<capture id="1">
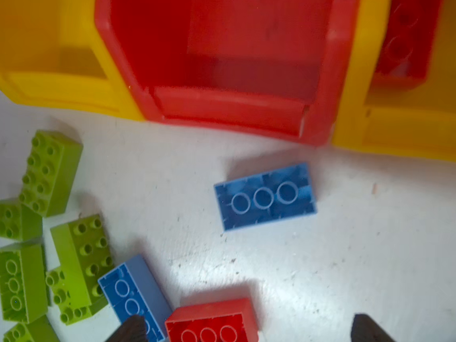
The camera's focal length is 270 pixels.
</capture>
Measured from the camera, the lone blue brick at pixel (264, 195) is 17.6 centimeters away.
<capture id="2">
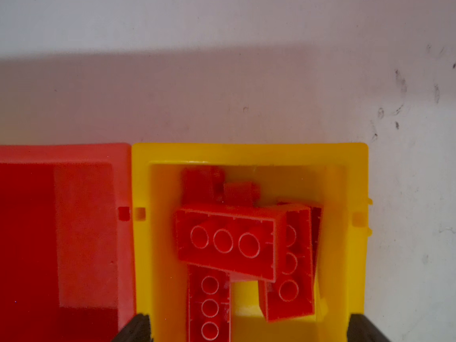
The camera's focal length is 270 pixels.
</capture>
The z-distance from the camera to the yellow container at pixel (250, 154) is 13.4 centimeters.
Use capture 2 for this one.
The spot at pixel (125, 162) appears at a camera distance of 14.5 centimeters.
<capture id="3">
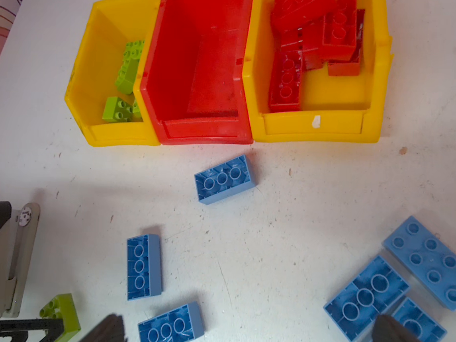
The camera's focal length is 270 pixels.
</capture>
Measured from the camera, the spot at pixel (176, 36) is 34.2 centimeters away.
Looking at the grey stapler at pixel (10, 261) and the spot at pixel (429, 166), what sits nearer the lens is the spot at pixel (429, 166).
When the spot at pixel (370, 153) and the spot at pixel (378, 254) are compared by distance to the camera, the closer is the spot at pixel (378, 254).
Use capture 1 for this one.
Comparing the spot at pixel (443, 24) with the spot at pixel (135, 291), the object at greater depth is the spot at pixel (135, 291).
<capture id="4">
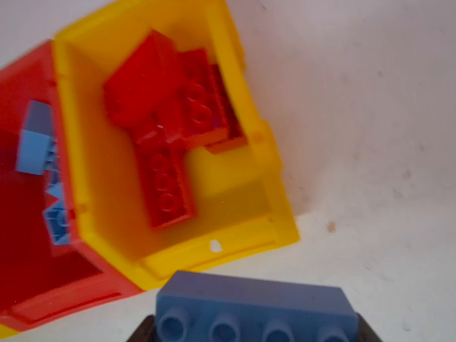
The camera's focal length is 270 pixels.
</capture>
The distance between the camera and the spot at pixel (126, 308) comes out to 23.9 centimeters.
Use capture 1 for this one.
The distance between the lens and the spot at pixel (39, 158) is 23.8 centimeters.
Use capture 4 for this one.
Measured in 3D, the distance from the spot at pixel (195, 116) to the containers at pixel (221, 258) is 9.4 centimeters.
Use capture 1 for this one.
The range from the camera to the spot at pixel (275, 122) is 15.5 centimeters.
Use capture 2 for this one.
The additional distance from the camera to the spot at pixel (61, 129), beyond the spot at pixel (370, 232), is 10.7 centimeters.
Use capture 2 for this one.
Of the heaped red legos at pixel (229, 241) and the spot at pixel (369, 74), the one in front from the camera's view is the heaped red legos at pixel (229, 241).
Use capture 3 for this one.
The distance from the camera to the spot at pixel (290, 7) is 27.2 centimeters.
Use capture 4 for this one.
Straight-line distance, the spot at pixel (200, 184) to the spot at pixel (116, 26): 12.5 centimeters.
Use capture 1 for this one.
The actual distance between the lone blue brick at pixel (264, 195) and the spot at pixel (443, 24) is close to 14.4 centimeters.
